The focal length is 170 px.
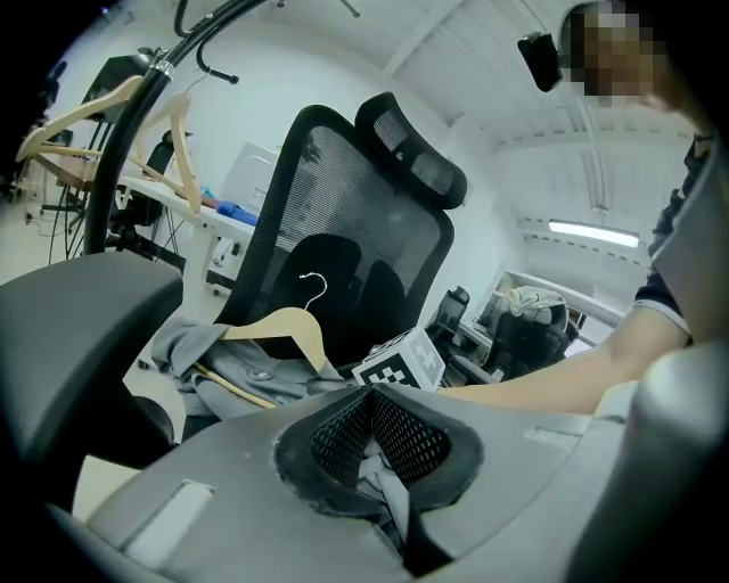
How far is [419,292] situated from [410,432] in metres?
0.420

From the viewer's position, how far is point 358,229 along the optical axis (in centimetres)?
34.0

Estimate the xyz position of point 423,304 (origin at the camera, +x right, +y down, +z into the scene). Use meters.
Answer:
(0.158, 0.031, 0.472)

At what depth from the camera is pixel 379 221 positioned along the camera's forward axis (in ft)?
1.203

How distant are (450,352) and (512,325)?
2.681 feet

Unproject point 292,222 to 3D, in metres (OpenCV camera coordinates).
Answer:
(-0.127, -0.121, 0.266)

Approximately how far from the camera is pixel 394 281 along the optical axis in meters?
0.410

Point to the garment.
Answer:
(253, 367)

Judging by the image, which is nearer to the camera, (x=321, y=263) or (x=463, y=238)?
(x=321, y=263)

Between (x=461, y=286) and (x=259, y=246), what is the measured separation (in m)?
2.254

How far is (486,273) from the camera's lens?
2218 mm

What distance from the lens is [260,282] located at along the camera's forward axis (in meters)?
0.249

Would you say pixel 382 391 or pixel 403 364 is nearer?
pixel 382 391

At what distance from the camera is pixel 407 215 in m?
0.405

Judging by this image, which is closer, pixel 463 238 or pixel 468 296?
pixel 463 238

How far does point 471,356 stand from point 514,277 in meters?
1.484

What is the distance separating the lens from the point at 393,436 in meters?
0.074

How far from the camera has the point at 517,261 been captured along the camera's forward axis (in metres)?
2.516
